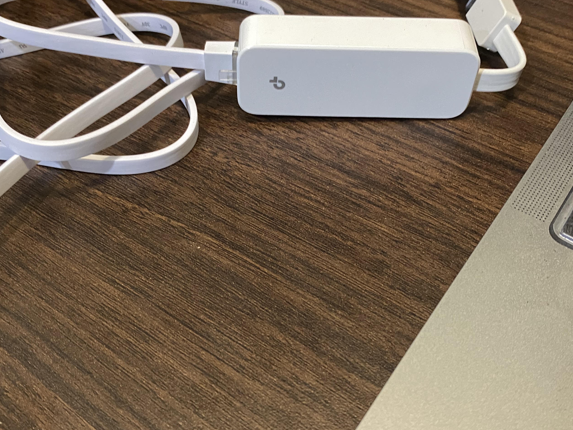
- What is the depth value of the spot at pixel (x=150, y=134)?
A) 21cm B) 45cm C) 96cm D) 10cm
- A)
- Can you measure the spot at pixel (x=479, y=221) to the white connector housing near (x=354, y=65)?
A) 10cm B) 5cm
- B)
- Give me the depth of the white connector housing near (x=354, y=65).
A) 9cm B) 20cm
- B)
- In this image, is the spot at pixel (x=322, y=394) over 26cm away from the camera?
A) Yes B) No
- B)
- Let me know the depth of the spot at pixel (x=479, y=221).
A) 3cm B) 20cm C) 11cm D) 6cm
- B)
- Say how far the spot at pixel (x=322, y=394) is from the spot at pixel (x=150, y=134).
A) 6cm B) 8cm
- B)
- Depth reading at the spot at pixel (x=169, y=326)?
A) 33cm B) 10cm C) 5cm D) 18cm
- D)
